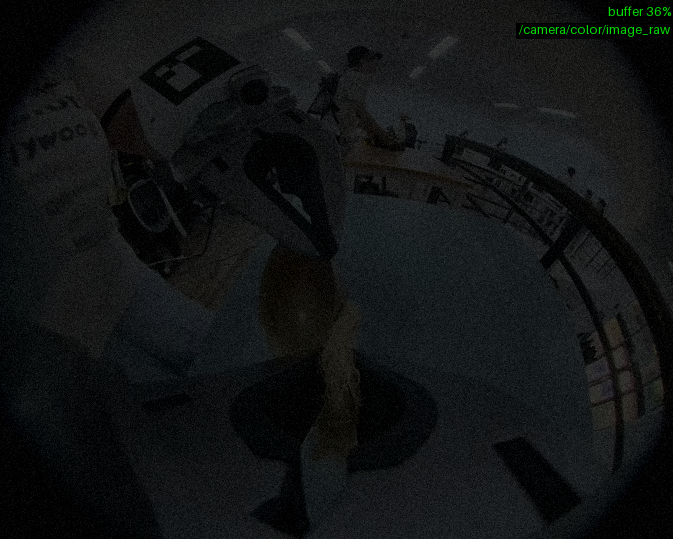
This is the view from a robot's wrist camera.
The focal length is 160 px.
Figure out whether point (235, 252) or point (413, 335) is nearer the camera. point (413, 335)
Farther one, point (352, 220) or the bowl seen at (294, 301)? point (352, 220)
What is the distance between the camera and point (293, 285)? 15 centimetres
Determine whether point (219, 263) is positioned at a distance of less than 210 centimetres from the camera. yes
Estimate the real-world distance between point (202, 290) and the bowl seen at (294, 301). 153 centimetres
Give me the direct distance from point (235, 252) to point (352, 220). 153 centimetres
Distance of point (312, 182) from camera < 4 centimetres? no
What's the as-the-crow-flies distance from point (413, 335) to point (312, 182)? 21 centimetres
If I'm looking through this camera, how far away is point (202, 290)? 115 centimetres
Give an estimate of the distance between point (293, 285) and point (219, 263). 164 centimetres
